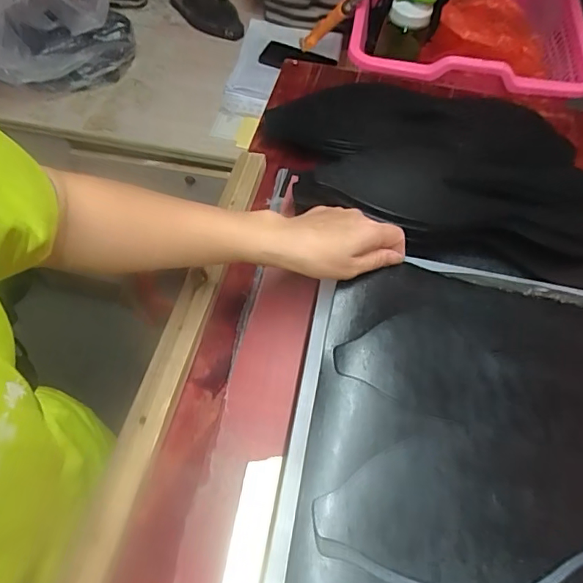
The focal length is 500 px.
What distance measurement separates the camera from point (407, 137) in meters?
0.613

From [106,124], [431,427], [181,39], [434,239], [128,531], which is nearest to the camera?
[128,531]

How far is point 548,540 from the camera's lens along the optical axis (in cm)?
38.3

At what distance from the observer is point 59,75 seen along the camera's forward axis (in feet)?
3.044

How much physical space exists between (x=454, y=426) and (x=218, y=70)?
927 millimetres

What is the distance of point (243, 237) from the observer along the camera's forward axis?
0.414 meters

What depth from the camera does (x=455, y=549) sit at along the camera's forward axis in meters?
0.369

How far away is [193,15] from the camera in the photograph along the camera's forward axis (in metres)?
1.123

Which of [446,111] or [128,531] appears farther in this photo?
[446,111]

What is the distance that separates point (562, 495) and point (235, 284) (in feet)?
1.079

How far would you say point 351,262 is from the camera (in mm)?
437

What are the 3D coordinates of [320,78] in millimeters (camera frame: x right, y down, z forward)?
(37, -295, 703)

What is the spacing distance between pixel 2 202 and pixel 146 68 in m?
0.908

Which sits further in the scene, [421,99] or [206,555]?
[421,99]

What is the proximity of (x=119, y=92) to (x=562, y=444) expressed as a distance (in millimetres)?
959

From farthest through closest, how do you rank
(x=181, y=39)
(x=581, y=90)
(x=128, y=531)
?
1. (x=181, y=39)
2. (x=581, y=90)
3. (x=128, y=531)

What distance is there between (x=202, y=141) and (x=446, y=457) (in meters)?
0.710

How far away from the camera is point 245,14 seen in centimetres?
111.1

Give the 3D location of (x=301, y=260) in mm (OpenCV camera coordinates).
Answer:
(6, -26, 423)

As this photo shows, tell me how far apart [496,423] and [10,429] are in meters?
0.361

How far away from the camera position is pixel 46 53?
0.924 metres

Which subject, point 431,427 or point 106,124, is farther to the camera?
point 106,124

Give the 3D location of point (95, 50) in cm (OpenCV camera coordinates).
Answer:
(-38.9, -47.8, 94.8)
